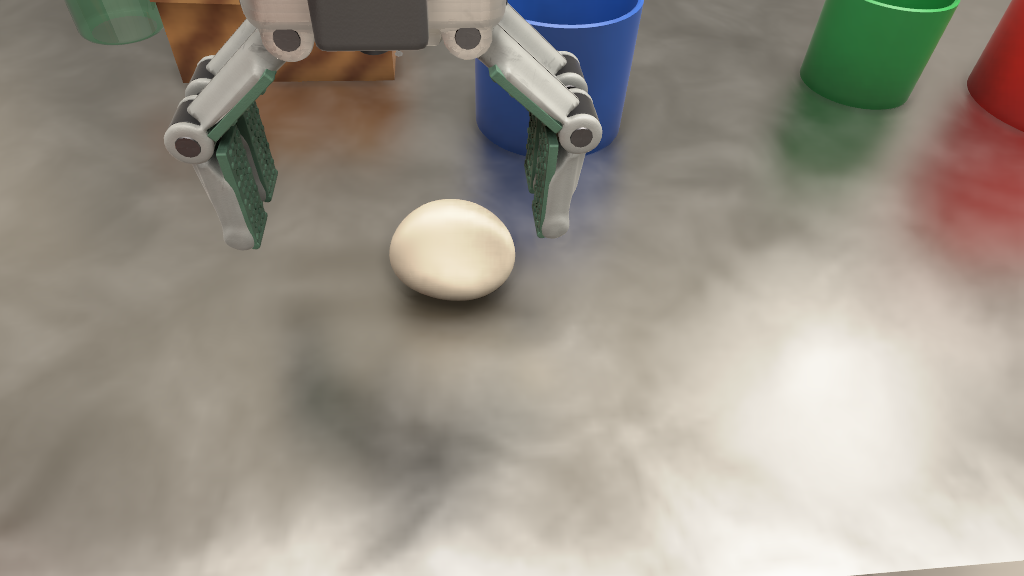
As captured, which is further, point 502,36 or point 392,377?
point 392,377

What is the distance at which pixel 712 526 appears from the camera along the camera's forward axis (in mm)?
247

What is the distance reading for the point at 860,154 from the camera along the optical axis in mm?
421

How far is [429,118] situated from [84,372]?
9.54 inches

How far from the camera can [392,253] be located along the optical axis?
303mm

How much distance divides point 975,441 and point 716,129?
0.236 meters

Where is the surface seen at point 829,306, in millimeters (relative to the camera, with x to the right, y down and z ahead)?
(156, 9, 328)

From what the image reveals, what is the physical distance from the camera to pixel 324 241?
1.133 ft

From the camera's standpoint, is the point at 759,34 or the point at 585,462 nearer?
the point at 585,462

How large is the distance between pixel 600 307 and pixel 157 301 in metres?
0.208

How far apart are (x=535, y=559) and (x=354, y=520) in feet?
0.220

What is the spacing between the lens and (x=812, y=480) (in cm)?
26.2

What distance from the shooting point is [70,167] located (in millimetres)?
380

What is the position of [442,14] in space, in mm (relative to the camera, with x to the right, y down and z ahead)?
(-21, -84, 204)

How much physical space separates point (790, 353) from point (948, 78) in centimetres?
32.9

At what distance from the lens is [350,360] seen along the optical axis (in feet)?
0.962

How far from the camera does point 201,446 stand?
0.261 meters

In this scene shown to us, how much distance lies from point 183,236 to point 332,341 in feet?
0.364

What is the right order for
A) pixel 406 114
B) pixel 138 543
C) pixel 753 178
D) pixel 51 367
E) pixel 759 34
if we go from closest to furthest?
pixel 138 543, pixel 51 367, pixel 753 178, pixel 406 114, pixel 759 34

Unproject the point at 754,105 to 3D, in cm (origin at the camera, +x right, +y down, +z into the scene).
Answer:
(16.6, -12.5, 45.7)

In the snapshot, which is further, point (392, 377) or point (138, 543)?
point (392, 377)

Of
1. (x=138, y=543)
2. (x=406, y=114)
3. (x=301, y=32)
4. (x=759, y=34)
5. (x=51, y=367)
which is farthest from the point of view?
(x=759, y=34)

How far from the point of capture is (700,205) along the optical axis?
37.9 centimetres
